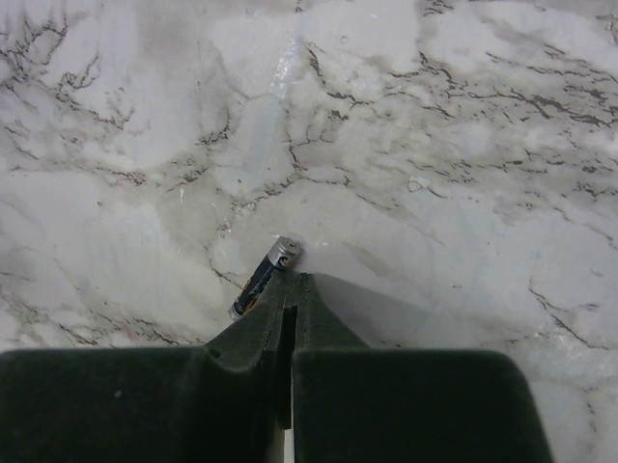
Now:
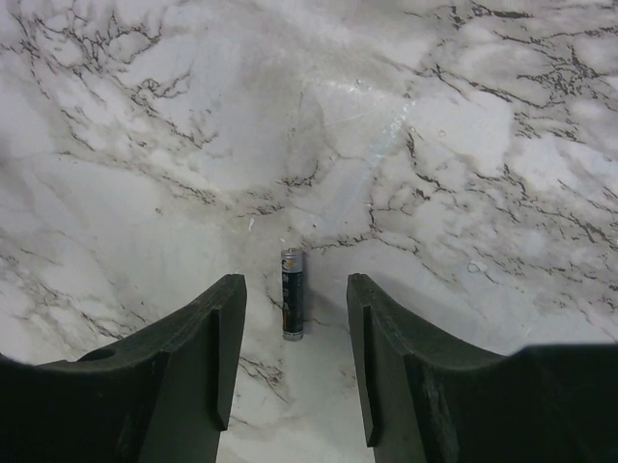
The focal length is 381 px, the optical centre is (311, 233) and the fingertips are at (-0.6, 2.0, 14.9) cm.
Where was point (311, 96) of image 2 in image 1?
[207, 43]
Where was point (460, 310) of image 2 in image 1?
[411, 240]
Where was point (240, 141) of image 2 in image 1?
[155, 110]
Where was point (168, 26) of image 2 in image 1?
[71, 15]
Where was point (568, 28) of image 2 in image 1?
out of view
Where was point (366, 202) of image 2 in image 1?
[284, 140]
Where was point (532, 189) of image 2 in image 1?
[459, 73]
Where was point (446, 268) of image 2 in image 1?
[384, 194]
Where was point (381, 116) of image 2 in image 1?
[278, 40]
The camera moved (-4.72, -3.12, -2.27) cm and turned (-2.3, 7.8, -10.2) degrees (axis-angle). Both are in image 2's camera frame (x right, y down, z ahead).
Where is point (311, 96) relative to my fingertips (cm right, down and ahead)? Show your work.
Match in image 1: (207, 43)
Lens distortion: small
Corrected for the turn = (207, 43) rotated by (2.3, -7.8, 10.2) degrees = (186, -6)
Shift in x = 186 - 311 = -125 px
Pixels from centre = 186 - 311 = -125 px
Depth = (focal length * move right - pixels from centre * move ahead) / shift = (381 * (-4.72) - (-125) * (-2.27)) / (-125) = (-1798.32 - 283.75) / (-125) = -2082.07 / (-125) = 16.7 cm
Right of the camera = (x - centre x) * depth / focal length = (311 - 311) * 16.7 / 381 = 0.0 cm
Down from the camera = (y - centre y) * depth / focal length = (96 - 233) * 16.7 / 381 = -6.0 cm
From the fingertips = (right, down, depth) - fingertips = (0.0, -6.0, 16.7) - (-0.6, 2.0, 14.9) = (0.6, -8.0, 1.8) cm
Would the fingertips close on that exact spot? no
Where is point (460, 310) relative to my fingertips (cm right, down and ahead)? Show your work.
Match in image 1: (411, 240)
Lens distortion: small
Corrected for the turn = (411, 240) rotated by (2.3, -7.8, 10.2) degrees = (356, 237)
Shift in x = 356 - 460 = -104 px
Pixels from centre = 356 - 311 = 45 px
Depth = (focal length * move right - pixels from centre * move ahead) / shift = (381 * (-4.72) - 45 * (-2.27)) / (-104) = (-1798.32 - (-102.15)) / (-104) = -1696.17 / (-104) = 16.3 cm
Right of the camera = (x - centre x) * depth / focal length = (460 - 311) * 16.3 / 381 = 6.4 cm
Down from the camera = (y - centre y) * depth / focal length = (310 - 233) * 16.3 / 381 = 3.3 cm
From the fingertips = (right, down, depth) - fingertips = (6.4, 3.3, 16.3) - (-0.6, 2.0, 14.9) = (7.0, 1.3, 1.4) cm
Would the fingertips close on that exact spot? no
